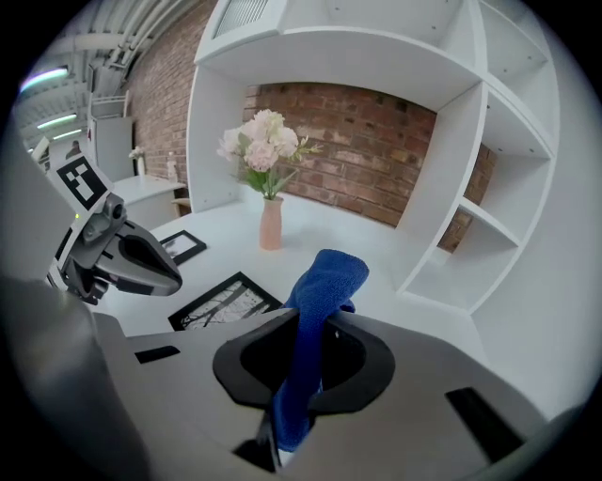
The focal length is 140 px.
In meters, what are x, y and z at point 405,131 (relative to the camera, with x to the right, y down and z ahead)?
(0.339, -0.373, 0.365)

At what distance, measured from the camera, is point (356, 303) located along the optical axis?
0.265 m

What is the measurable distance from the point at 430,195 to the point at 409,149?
0.812 feet

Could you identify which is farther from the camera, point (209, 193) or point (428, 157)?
point (209, 193)

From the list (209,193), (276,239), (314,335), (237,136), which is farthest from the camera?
(209,193)

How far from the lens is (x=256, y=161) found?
16.3 cm

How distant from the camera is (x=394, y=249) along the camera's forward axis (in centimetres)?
41.3

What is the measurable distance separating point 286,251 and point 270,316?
0.926ft

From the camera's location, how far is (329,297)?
0.096m

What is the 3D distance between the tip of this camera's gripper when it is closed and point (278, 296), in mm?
158

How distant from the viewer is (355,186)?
0.516 meters

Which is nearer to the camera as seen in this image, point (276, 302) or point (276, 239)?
point (276, 302)

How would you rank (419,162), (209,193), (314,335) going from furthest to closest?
(209,193)
(419,162)
(314,335)

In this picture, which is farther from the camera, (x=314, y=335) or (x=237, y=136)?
(x=237, y=136)

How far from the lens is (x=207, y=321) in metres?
0.167

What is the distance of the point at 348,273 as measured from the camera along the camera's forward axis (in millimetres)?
111

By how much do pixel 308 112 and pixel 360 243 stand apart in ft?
1.756

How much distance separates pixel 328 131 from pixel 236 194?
481 millimetres

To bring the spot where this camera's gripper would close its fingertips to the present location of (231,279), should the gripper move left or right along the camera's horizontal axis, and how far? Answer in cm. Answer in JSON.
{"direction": "left", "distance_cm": 13.4}

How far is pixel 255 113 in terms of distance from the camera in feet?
1.591

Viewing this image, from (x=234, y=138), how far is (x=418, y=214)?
1.428 ft

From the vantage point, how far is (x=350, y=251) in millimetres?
434

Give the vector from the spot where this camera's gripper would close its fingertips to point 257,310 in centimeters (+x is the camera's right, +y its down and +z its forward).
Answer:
(-7.4, 6.1, 9.9)

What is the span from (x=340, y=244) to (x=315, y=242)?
8.4cm

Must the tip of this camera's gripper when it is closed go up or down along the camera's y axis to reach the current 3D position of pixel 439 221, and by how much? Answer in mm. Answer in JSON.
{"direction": "up", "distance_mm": 89}

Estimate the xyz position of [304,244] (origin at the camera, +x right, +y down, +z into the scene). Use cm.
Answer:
(-1.1, 1.7, 41.4)

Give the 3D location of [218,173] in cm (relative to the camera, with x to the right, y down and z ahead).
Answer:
(-35.0, -25.8, 47.4)
